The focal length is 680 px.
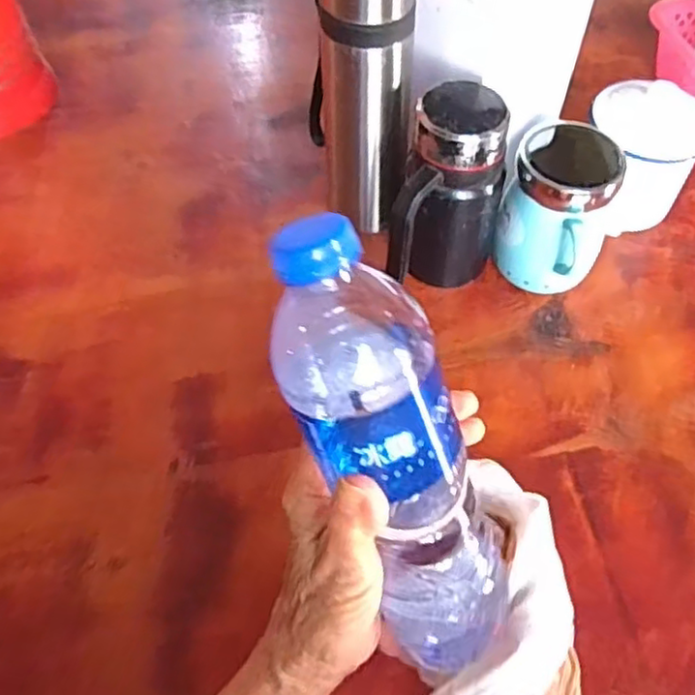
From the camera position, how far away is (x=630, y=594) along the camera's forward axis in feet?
1.401

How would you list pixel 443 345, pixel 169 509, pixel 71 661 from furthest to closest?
pixel 443 345
pixel 169 509
pixel 71 661

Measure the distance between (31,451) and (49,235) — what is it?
0.201m

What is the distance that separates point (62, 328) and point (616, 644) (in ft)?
1.458

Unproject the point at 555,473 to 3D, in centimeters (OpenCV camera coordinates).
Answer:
(14.2, 8.4, 46.5)

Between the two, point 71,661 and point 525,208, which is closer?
point 71,661

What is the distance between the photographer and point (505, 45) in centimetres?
47.9

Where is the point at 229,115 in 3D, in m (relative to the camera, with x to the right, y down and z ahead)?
(-0.117, -0.235, 0.669)

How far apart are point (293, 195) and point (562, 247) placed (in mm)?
251

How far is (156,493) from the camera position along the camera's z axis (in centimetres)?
47.2

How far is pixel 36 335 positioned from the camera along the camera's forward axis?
54.2 centimetres

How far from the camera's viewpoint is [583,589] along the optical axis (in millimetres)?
429

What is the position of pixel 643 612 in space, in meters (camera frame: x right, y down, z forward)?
(0.181, 0.158, 0.421)

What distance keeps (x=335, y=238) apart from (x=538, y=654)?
8.25 inches

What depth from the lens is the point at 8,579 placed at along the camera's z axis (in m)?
0.447

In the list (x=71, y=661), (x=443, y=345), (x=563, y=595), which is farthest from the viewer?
(x=443, y=345)

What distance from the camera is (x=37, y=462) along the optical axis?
1.599 feet

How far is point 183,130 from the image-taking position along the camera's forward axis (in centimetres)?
65.4

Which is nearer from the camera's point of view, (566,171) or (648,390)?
(648,390)

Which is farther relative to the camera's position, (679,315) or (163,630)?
(679,315)

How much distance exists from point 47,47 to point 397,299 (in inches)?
25.32

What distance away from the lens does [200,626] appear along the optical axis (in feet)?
1.416

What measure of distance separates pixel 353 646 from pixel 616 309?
34.9 centimetres
